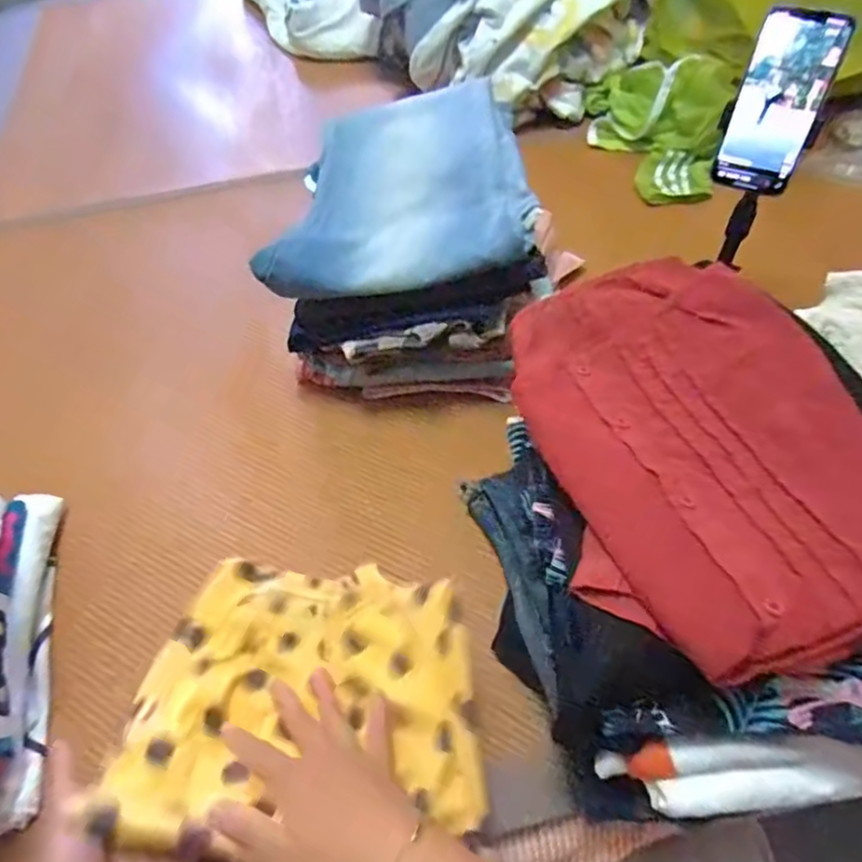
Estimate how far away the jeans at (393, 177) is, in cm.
65.8
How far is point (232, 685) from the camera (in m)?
0.452
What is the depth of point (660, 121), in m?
0.853
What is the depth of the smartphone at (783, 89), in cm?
59.0
